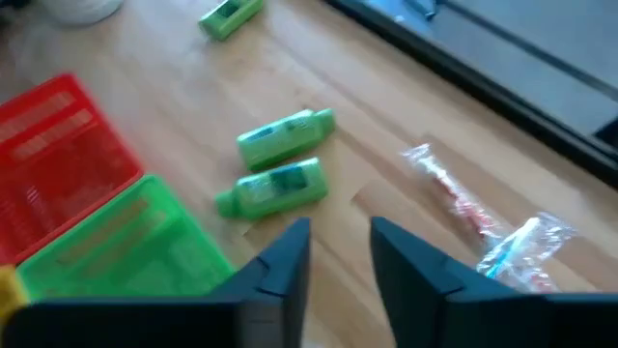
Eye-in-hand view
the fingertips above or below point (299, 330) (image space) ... Above.
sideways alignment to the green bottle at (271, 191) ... 4.9cm to the left.
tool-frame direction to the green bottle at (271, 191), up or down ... Down.
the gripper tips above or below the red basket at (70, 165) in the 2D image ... Below.
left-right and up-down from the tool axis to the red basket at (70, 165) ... 26.0cm to the left and 4.7cm down.
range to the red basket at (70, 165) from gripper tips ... 33.1cm.
